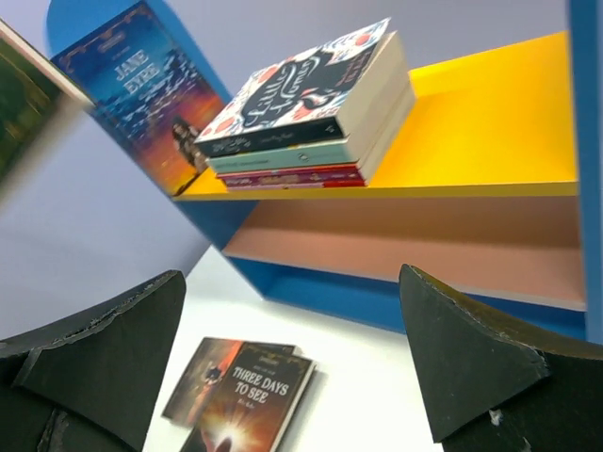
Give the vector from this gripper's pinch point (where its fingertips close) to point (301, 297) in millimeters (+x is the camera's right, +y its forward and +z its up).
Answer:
(2, 493, -99)

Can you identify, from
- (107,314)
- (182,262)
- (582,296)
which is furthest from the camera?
(182,262)

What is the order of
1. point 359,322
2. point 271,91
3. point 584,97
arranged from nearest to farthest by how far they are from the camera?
point 584,97 < point 271,91 < point 359,322

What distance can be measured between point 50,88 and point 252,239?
0.500m

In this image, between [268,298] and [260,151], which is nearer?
[260,151]

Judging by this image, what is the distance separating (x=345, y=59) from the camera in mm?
331

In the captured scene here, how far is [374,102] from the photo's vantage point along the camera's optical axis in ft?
1.018

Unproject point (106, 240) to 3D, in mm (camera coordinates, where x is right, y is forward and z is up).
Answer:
(-417, 786, -25)

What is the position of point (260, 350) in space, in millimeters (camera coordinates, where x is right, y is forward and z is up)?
(-66, 579, -190)

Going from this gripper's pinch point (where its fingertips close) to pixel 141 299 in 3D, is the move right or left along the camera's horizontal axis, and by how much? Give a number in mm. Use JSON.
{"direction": "left", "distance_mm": 43}

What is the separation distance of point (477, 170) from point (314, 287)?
41.8 centimetres

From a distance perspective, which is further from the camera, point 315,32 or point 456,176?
point 315,32

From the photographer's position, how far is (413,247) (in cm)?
41.9

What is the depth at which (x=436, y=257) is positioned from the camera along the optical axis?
1.289 ft

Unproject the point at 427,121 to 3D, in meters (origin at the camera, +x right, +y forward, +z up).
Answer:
(0.112, 0.336, 0.098)

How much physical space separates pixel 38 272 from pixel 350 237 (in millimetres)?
605

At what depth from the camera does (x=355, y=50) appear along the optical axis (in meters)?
0.330

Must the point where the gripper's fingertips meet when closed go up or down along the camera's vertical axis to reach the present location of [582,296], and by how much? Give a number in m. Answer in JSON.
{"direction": "down", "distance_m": 0.035}

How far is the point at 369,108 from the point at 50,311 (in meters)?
0.729

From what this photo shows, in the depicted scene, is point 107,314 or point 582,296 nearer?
point 107,314

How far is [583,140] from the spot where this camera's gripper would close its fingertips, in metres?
0.176

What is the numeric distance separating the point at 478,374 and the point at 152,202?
872mm

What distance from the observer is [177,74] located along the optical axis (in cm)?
49.9

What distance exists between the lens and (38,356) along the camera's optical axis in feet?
0.226

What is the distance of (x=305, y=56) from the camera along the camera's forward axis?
0.392m

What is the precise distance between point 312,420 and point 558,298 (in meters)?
0.334

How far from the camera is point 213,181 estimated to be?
1.610ft
